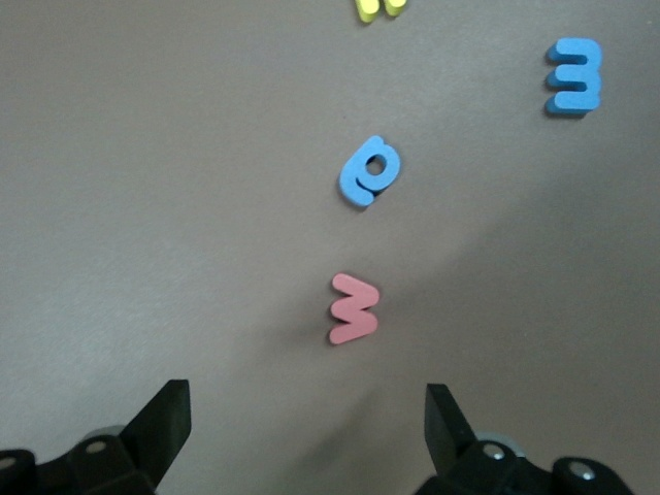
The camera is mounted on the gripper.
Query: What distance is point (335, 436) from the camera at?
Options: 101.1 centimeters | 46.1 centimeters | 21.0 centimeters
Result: 21.0 centimeters
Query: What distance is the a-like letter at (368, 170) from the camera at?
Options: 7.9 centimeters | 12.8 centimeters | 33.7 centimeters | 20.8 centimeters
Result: 20.8 centimeters
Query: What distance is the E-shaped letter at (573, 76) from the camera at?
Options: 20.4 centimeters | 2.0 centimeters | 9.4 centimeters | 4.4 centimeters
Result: 20.4 centimeters
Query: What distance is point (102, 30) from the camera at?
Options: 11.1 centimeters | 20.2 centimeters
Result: 20.2 centimeters
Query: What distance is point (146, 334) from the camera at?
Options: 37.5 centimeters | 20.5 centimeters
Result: 20.5 centimeters
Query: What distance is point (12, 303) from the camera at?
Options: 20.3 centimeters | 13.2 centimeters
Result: 20.3 centimeters
